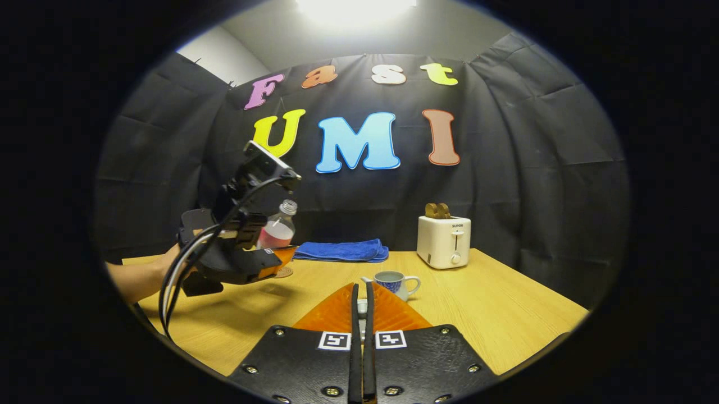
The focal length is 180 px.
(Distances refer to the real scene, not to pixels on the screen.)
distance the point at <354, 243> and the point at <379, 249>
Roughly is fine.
about 5 inches
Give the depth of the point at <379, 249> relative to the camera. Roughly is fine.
about 26 inches
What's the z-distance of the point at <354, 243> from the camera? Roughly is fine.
about 29 inches
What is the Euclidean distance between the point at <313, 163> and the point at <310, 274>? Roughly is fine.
about 20 inches
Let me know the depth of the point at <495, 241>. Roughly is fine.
about 24 inches
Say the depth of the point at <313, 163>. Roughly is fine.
about 29 inches
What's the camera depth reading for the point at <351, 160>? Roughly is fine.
about 28 inches
